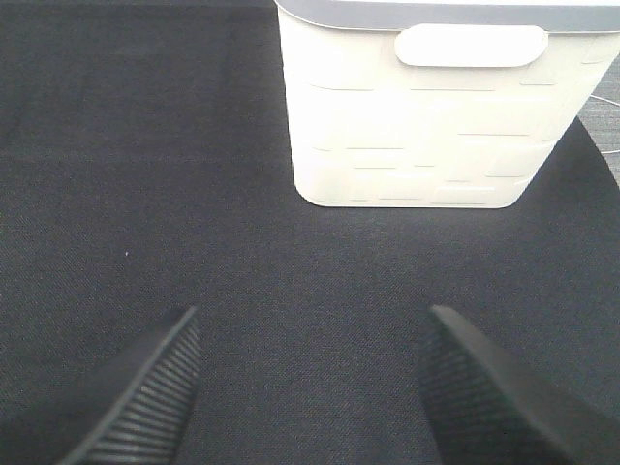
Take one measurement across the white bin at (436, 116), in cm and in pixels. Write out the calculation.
Actual span ≈ 21.3 cm
Edge pixels: (287, 104), (583, 104)
Span in pixels = 583 - 287 = 296 px
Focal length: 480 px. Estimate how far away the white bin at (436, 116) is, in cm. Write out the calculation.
Depth = focal length × actual span / span in pixels = 480 × 21.3 / 296 = 34.5 cm
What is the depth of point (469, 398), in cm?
9.7
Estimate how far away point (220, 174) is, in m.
0.472
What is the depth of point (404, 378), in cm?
35.2
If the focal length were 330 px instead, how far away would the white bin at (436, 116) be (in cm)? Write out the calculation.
Depth = focal length × actual span / span in pixels = 330 × 21.3 / 296 = 23.7 cm
